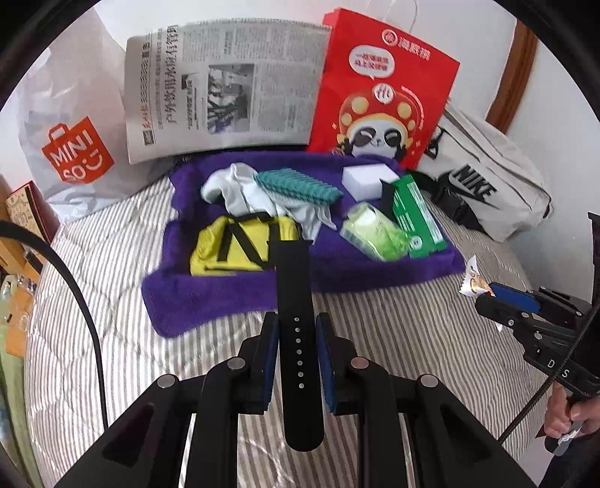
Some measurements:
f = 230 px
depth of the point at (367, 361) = 0.077 m
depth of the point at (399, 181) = 0.300 m
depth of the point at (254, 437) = 0.143 m
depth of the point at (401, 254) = 0.243 m
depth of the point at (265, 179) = 0.232 m
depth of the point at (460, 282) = 0.270 m
